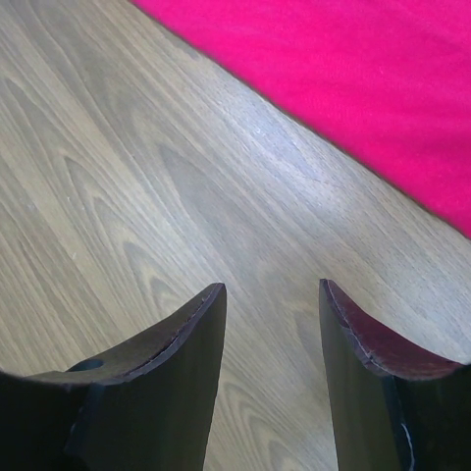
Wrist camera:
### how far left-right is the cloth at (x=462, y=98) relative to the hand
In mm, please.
right by 115

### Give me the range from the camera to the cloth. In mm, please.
236

